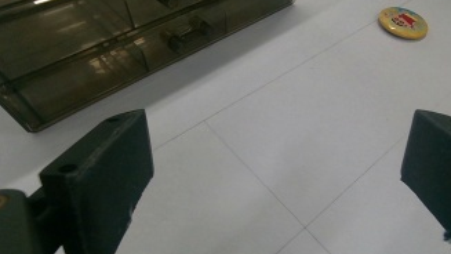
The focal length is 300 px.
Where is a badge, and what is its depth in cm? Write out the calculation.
Pixel: (403, 24)
Endpoints: (381, 12), (426, 34)
Apparent size = sqrt((426 - 381)^2 + (34 - 12)^2) = 50 px
Actual size ≈ 4.2 cm
Depth = focal length * actual size / apparent size = 300 * 4.2 / 50 = 25.2 cm
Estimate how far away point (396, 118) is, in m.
0.206
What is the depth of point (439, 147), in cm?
8.0
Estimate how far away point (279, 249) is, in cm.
15.2
